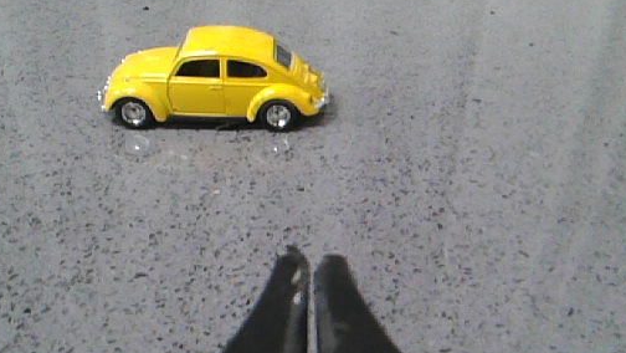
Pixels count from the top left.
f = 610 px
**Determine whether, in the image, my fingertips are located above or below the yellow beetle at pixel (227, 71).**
In the image, the fingertips are below the yellow beetle at pixel (227, 71).

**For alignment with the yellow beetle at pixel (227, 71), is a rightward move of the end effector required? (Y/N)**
N

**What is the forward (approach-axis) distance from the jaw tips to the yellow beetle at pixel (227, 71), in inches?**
Around 7.0 inches forward.

